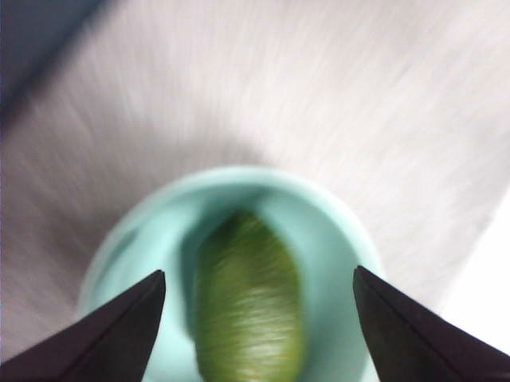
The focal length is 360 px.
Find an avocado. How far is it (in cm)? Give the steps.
Pixel: (249, 309)
Opposite edges: (195, 296), (300, 296)
Apparent size = 300 - 195 = 105 px
True size ≈ 4.6 cm
Distance = focal length · true size / apparent size = 360 · 4.6 / 105 = 15.8 cm
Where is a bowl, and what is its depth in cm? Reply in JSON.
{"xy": [239, 174], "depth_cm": 14.8}
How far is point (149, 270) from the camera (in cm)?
18.2
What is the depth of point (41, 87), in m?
0.181
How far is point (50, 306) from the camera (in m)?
0.178
